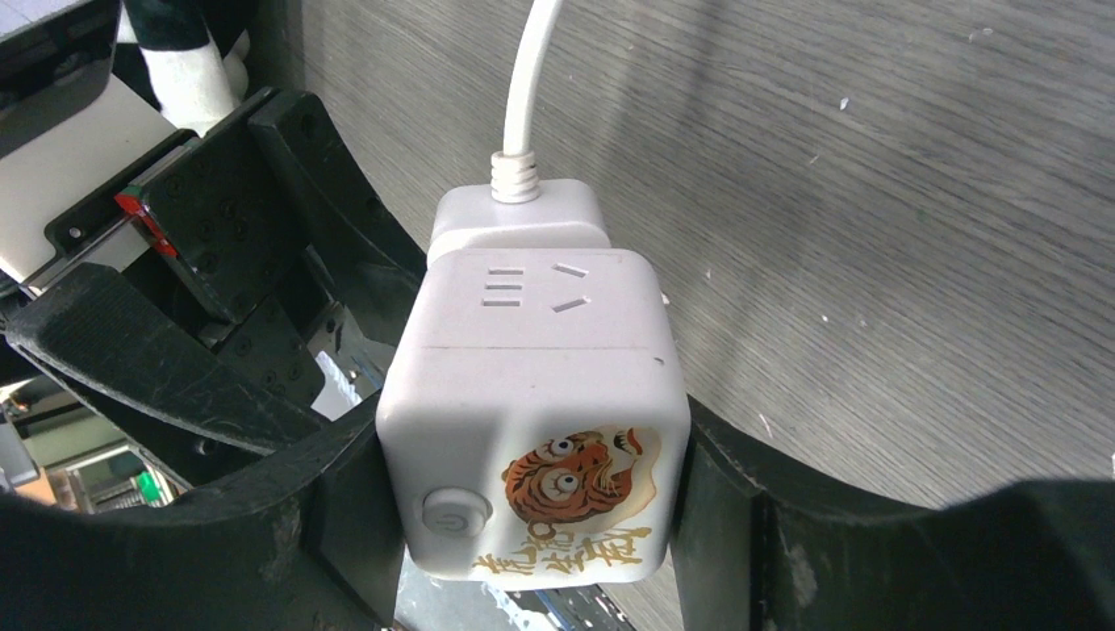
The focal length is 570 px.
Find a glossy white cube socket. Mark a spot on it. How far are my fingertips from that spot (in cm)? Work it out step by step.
Where the fingertips would meet: pixel (539, 391), depth: about 14.9 cm
Glossy white cube socket: pixel (531, 355), depth: about 10.4 cm
Ahead = object depth - fingertip depth = 10.4 - 14.9 = -4.5 cm
Right of the fingertips: about 0.0 cm
Down from the fingertips: about -1.2 cm
Straight-line distance = sqrt(ahead^2 + right^2 + down^2) = sqrt((-4.5)^2 + 0.0^2 + (-1.2)^2) = 4.7 cm
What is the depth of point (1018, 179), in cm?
13.9
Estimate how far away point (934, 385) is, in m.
0.167
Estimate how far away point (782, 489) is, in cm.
7.5
